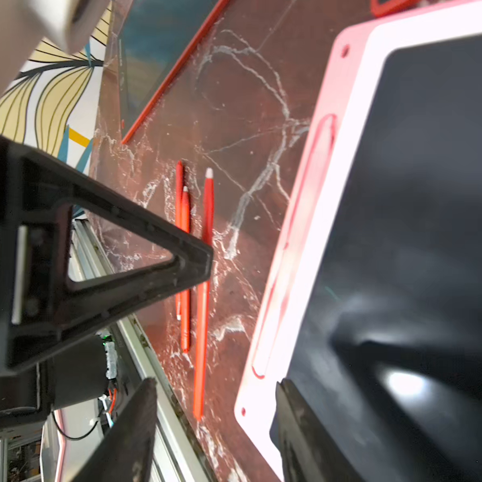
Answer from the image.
Only counting the approach direction, the red stylus at pixel [208, 195] is forward of the fingertip plane by 8 cm.
Going by the hand-eye camera, the hand must shift toward the red stylus at pixel [208, 195] up.
